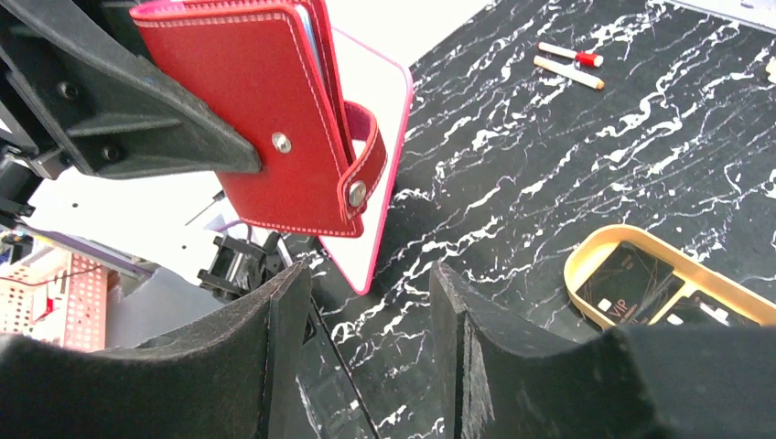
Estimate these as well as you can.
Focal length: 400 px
Would the dark card at (631, 283) survive a crop that discards everything to the right of the gripper?
No
After a quarter turn clockwise, is the dark card at (631, 283) below or above the wallet?
Below
If the gripper ignored the item closer to the image's top edge, which of the dark card at (631, 283) or the wallet would it pick?
The dark card
Turn this photo upside down. Is the gripper then to the right or left of the wallet?
Left
If the camera rolled a full turn around its lens axis, which side of the image would the tan tray at (702, 279) be on, left or right?
Right
